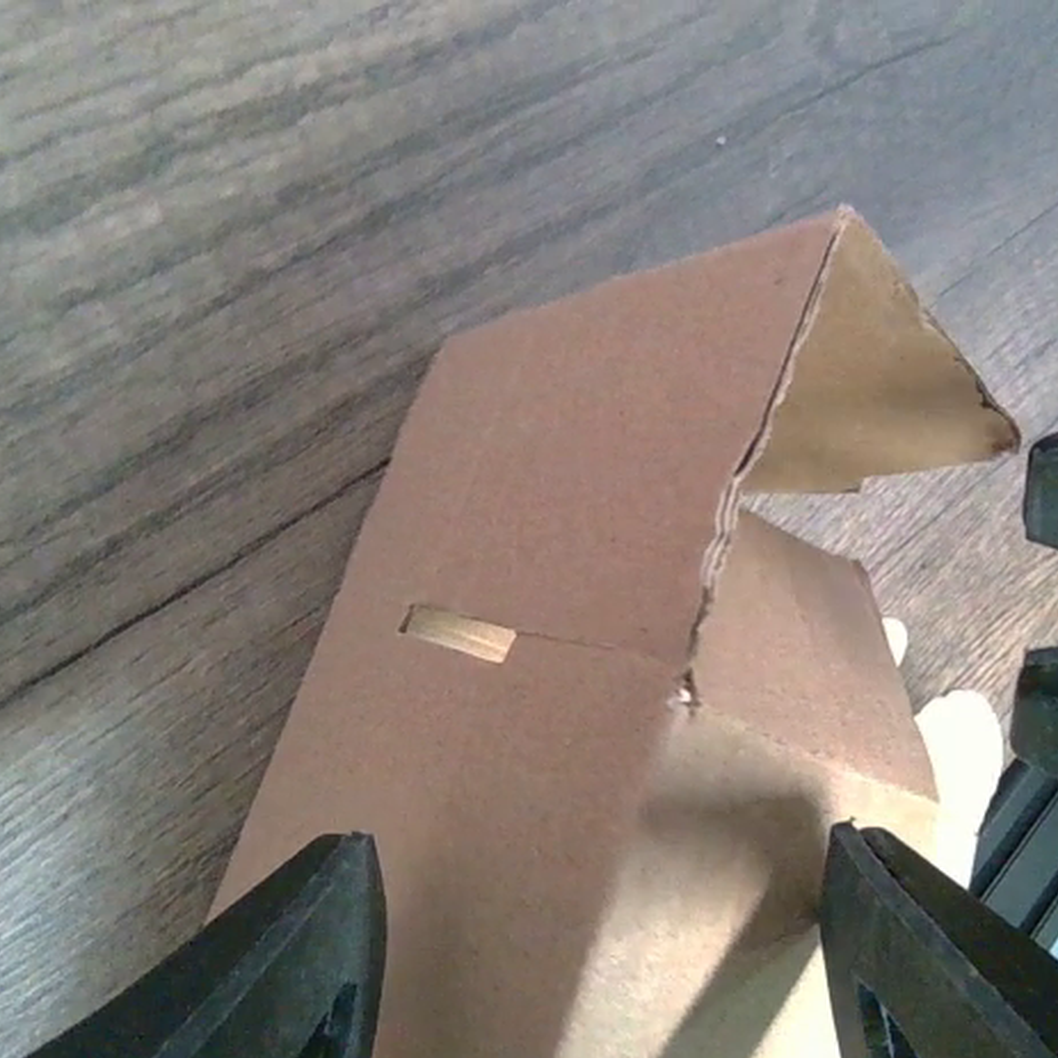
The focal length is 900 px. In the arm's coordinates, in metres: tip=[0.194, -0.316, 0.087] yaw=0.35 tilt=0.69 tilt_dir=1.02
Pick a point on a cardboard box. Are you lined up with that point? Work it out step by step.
Cardboard box: at (597, 702)
Spot straight below the gripper: (604, 882)
Error right in the image ~ -0.003 m
Error up in the image ~ 0.020 m
Image right, in the arm's axes = (cos(yaw), sin(yaw)) = (cos(0.35), sin(0.35)) = (0.939, 0.343)
Image up, in the arm's axes = (-sin(yaw), cos(yaw)) = (-0.343, 0.939)
Move = error right * image right + error up * image up = -0.003 * (0.939, 0.343) + 0.020 * (-0.343, 0.939) = (-0.010, 0.018) m
Goal = tip + move = (0.194, -0.316) + (-0.010, 0.018) = (0.184, -0.298) m
Distance to move = sqrt((-0.010)**2 + 0.018**2) = 0.021 m
Lined up (within 0.02 m)? 0.021 >= 0.02, so no
